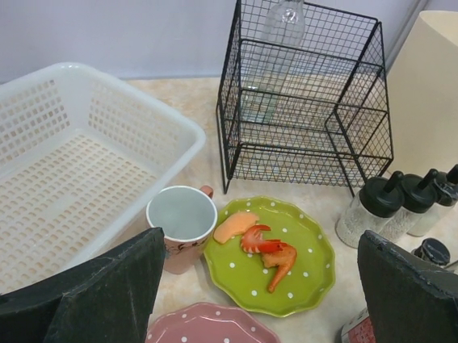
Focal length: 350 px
Distance check: which is closer to the gripper's fingertips, the bottle @ column 376, row 203 or the pink plate @ column 203, row 334?
Answer:
The pink plate.
which way does the green plate @ column 238, row 273 move in the image to get to the bottle @ column 376, row 203, up or down?
Answer:
Up.
Is the bottle @ column 376, row 203 to the right of the green plate @ column 238, row 273 or to the left of it, in the image?
Answer:
Right.
To reach the bottle @ column 376, row 203, which way would the mug @ column 182, row 209 need to slide across the image, right or left?
Answer:
Right.
